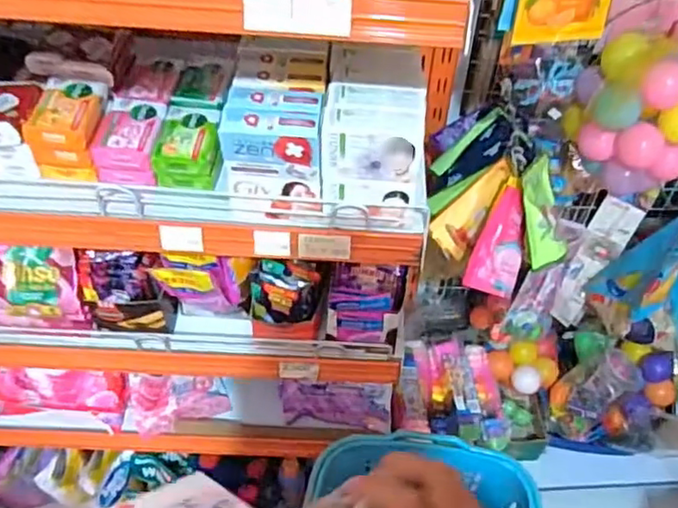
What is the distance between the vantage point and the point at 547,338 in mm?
1282

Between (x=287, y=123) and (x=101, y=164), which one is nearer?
(x=287, y=123)

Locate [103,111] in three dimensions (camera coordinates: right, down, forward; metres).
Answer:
(-0.246, -0.149, 0.670)

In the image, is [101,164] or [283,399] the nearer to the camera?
[101,164]

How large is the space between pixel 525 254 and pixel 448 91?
0.286 m

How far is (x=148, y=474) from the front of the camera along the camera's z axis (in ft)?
3.908

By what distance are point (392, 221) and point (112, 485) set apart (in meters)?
0.855

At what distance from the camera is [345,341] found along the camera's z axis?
2.639 ft

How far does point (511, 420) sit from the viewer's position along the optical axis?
1266 mm

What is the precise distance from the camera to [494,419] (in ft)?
3.962

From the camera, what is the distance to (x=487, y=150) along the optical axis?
32.26 inches

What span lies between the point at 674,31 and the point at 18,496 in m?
1.326

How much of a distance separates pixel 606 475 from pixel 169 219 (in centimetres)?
114.4

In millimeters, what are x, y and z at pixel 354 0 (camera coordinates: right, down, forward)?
(13, -185, 456)

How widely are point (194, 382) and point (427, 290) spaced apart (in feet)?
1.697

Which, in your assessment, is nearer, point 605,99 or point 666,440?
point 605,99

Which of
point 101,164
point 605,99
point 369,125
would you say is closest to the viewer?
point 369,125

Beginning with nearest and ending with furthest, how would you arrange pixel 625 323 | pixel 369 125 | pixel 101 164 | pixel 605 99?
pixel 369 125, pixel 101 164, pixel 605 99, pixel 625 323

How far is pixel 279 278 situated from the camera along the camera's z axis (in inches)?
30.09

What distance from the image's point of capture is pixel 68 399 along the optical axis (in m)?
1.002

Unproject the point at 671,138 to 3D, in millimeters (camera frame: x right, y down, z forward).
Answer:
(433, -149, 772)

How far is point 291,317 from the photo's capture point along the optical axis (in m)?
0.790

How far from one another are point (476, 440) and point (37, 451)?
837mm
